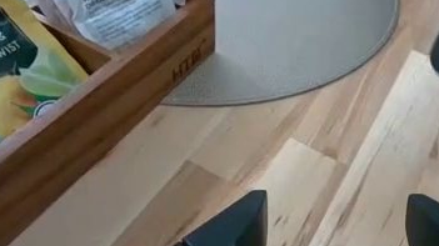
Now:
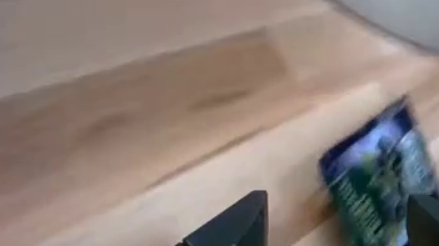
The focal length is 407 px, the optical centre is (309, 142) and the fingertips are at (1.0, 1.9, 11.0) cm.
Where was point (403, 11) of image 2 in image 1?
[291, 71]
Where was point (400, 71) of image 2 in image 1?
[308, 113]
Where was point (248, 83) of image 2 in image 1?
[194, 206]
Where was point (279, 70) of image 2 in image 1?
[212, 181]
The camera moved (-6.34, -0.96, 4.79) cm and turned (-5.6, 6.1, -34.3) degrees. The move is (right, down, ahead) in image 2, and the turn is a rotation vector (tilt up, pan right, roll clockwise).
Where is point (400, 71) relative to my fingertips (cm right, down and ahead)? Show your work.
Same point in image 1: (308, 113)
Lens distortion: small
Without the rotation = (308, 113) rotated by (5.6, -6.1, 34.3) degrees = (295, 67)
Disparity in x = 295 - 400 = -105 px
Pixels from centre = 295 - 309 = -14 px
Depth = (focal length × move right - pixels from centre × move ahead) / disparity = (407 × (-6.34) - (-14) × 4.79) / (-105) = (-2580.38 - (-67.06)) / (-105) = -2513.32 / (-105) = 23.9 cm
Right of the camera = (x - centre x) × depth / focal length = (400 - 309) × 23.9 / 407 = 5.3 cm
Down from the camera = (y - centre y) × depth / focal length = (71 - 142) × 23.9 / 407 = -4.2 cm
From the fingertips = (right, down, depth) - fingertips = (5.3, -4.2, 23.9) - (1.0, 1.9, 11.0) = (4.3, -6.1, 12.9) cm
Would closing now pinch that exact spot? no
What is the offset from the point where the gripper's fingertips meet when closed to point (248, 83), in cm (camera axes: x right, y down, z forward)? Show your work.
Same point in image 1: (194, 206)
Lens distortion: small
Without the rotation = (194, 206) rotated by (5.6, -6.1, 34.3) degrees = (143, 78)
Disparity in x = 143 - 248 = -105 px
Pixels from centre = 143 - 309 = -166 px
Depth = (focal length × move right - pixels from centre × move ahead) / disparity = (407 × (-6.34) - (-166) × 4.79) / (-105) = (-2580.38 - (-795.14)) / (-105) = -1785.24 / (-105) = 17.0 cm
Right of the camera = (x - centre x) × depth / focal length = (248 - 309) × 17.0 / 407 = -2.5 cm
Down from the camera = (y - centre y) × depth / focal length = (83 - 142) × 17.0 / 407 = -2.5 cm
From the fingertips = (right, down, depth) - fingertips = (-2.5, -2.5, 17.0) - (1.0, 1.9, 11.0) = (-3.5, -4.4, 6.0) cm
Would closing now pinch that exact spot? no
